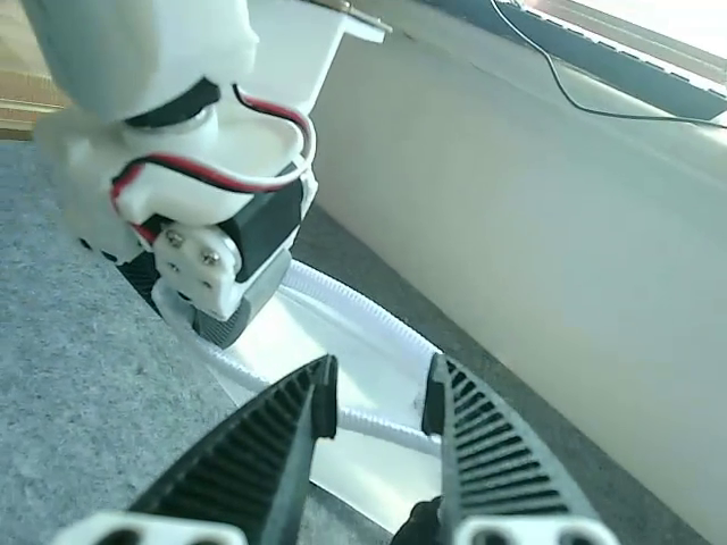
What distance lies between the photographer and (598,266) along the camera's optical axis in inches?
17.48

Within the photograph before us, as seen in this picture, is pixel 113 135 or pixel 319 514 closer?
pixel 113 135

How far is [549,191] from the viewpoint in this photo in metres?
0.462

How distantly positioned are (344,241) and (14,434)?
1.319 feet

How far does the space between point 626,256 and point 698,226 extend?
57 mm

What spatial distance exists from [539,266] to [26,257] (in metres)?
0.440

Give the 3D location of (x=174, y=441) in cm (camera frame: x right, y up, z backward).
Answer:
(-12.8, -10.6, -32.3)

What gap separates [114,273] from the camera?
43.5 centimetres

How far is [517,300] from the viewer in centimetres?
50.5

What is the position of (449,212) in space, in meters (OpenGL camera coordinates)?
(0.077, 0.064, -0.544)

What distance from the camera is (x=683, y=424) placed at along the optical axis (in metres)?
0.419

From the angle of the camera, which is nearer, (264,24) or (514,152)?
(264,24)

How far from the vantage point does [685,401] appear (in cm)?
41.5

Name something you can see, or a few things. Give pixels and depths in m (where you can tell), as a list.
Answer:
- pouch (352, 348)
- pale wall (510, 216): 0.494 m

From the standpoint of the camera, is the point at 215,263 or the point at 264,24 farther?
the point at 264,24

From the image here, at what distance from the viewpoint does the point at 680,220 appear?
1.287 feet

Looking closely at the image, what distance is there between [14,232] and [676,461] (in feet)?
1.930

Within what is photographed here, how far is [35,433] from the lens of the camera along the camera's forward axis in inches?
11.61
